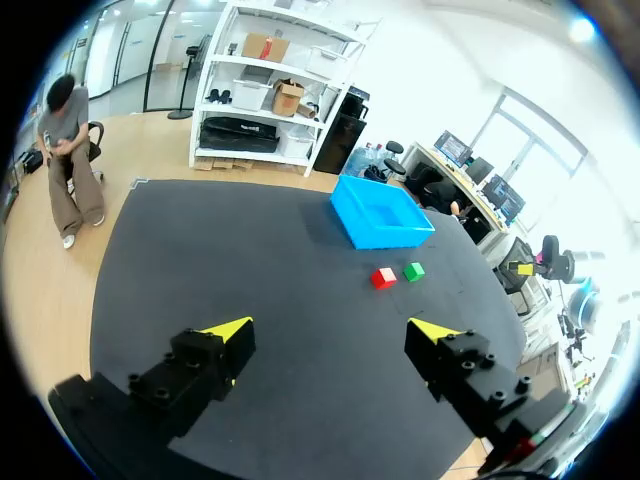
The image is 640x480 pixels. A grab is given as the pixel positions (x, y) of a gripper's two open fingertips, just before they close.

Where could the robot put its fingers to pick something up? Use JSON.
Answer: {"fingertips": [[371, 269], [392, 291]]}

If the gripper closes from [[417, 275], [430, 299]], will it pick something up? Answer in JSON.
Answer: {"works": false, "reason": "finger_hits_object"}

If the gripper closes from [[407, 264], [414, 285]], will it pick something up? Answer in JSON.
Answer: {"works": true}

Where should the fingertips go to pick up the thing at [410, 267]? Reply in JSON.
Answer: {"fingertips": [[403, 264], [420, 283]]}

